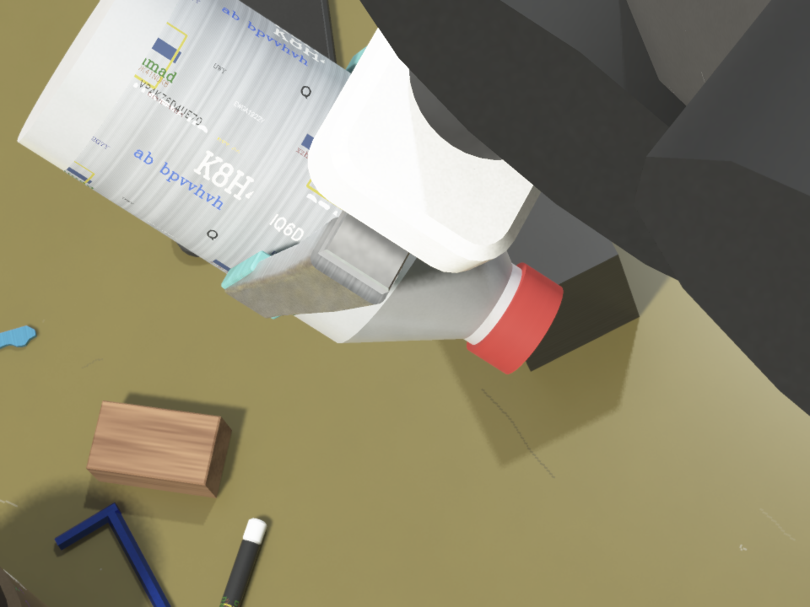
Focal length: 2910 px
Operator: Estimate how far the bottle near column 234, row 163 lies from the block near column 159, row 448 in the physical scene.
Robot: Approximately 35.5 centimetres
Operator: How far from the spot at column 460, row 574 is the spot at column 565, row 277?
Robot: Approximately 12.5 centimetres
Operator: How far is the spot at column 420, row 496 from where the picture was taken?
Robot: Approximately 112.0 centimetres
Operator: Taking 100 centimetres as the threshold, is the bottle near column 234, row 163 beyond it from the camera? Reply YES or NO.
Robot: NO
